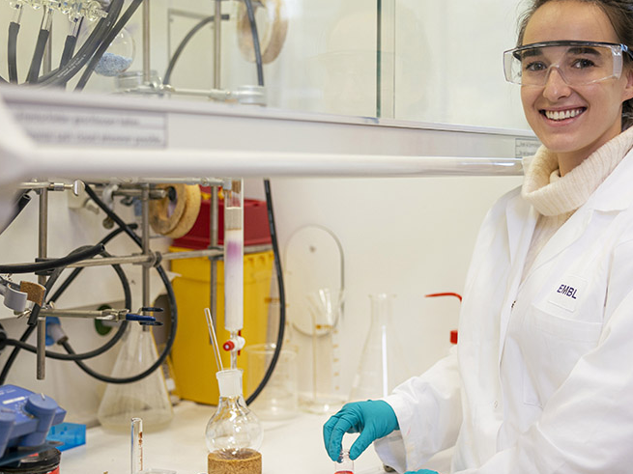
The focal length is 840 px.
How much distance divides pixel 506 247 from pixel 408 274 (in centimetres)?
43

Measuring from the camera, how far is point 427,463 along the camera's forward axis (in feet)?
5.04

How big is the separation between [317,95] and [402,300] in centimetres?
84

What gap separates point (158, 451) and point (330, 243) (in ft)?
2.08

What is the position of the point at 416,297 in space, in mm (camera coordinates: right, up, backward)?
(224, -137, -1875)

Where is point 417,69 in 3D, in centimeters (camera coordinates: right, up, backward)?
(16, 27, -137)

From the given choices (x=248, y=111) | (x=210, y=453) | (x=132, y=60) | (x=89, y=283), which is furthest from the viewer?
(x=89, y=283)

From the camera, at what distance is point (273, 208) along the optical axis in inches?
80.3

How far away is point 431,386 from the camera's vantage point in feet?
4.93

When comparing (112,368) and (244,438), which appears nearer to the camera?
(244,438)

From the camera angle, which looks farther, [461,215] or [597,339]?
[461,215]

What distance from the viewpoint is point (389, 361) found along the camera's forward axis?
180 cm

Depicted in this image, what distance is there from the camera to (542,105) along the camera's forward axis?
138 cm

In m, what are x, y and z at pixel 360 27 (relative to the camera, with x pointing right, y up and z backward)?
(0.07, 0.32, -1.26)

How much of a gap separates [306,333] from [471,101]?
715 millimetres

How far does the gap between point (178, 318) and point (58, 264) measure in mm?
608

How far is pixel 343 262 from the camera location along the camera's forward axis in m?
1.96

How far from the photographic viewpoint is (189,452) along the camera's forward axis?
5.17 ft

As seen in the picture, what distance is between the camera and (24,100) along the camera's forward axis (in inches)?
26.9

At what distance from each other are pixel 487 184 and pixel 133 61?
95 cm

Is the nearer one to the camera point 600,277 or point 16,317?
point 600,277

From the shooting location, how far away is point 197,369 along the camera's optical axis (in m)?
1.90

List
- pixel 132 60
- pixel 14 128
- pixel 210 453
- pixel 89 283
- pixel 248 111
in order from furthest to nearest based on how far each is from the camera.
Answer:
1. pixel 89 283
2. pixel 210 453
3. pixel 132 60
4. pixel 248 111
5. pixel 14 128
